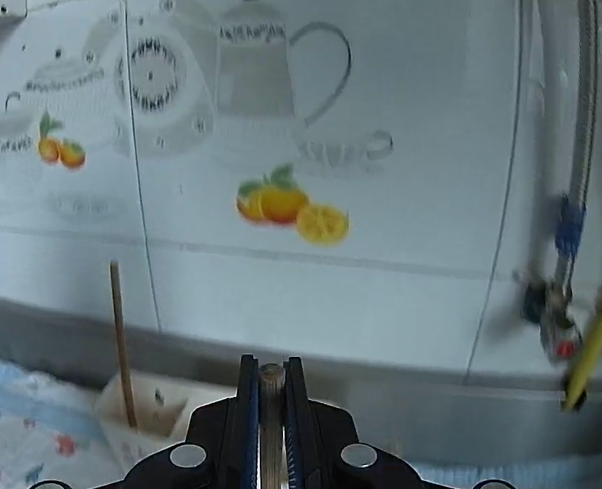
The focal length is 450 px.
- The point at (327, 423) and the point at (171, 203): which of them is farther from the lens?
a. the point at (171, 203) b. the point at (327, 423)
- a. the point at (171, 203)
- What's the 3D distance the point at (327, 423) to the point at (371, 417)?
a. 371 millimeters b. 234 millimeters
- a. 371 millimeters
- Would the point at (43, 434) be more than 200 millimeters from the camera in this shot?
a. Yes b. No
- a. Yes
